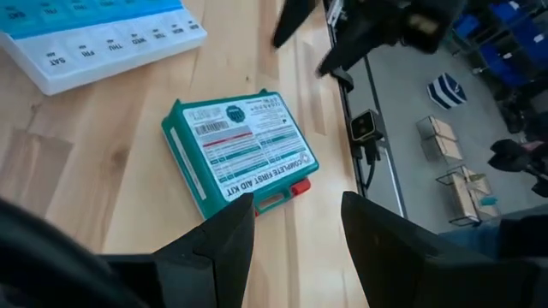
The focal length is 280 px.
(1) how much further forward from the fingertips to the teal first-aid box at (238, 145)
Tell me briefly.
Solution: Approx. 16.8 cm.
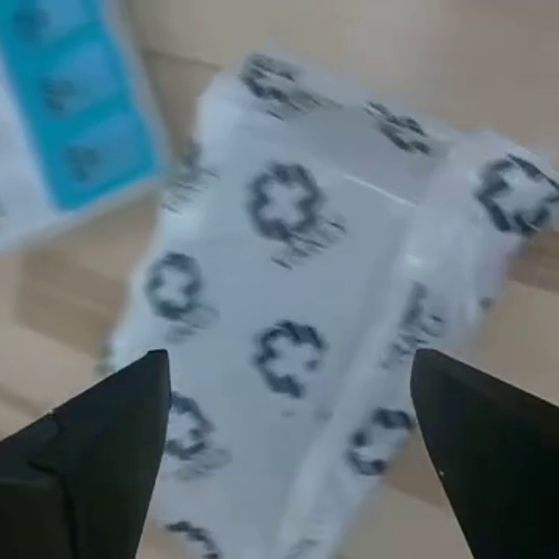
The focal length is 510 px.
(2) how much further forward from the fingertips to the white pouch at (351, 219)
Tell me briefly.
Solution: Approx. 4.5 cm.
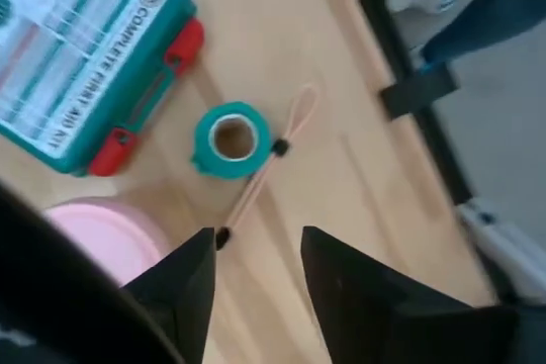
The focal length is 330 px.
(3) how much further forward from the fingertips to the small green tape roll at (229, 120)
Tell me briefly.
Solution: Approx. 11.6 cm.
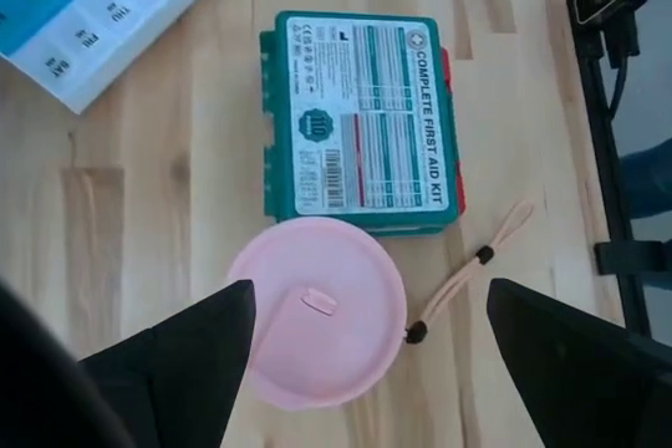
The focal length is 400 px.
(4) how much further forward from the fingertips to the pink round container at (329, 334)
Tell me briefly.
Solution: Approx. 6.7 cm.
